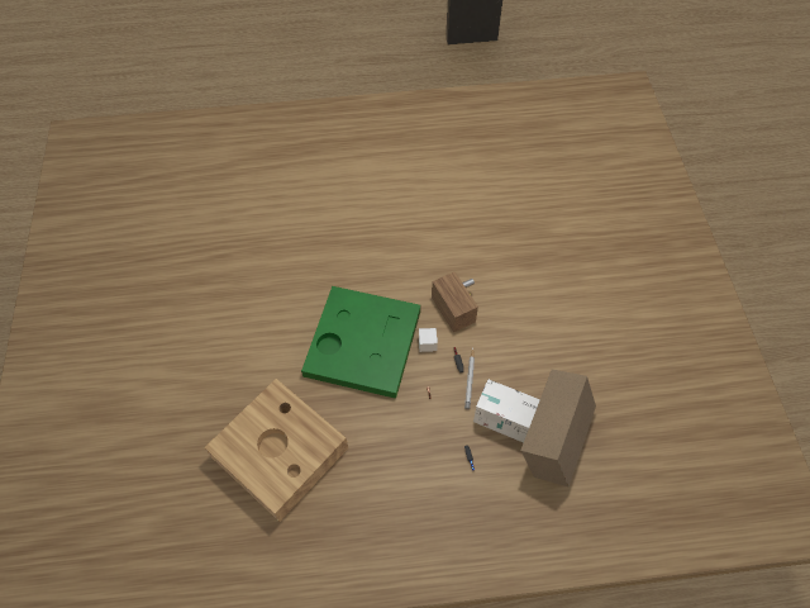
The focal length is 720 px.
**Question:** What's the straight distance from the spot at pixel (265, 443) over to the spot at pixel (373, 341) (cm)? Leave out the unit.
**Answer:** 20.8

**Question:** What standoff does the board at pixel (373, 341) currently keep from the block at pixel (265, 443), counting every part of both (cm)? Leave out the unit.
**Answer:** 3.5

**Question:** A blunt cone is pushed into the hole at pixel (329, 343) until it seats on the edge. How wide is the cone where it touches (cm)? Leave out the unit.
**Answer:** 3.6

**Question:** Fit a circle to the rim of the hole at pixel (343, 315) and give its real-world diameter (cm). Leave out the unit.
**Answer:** 1.9

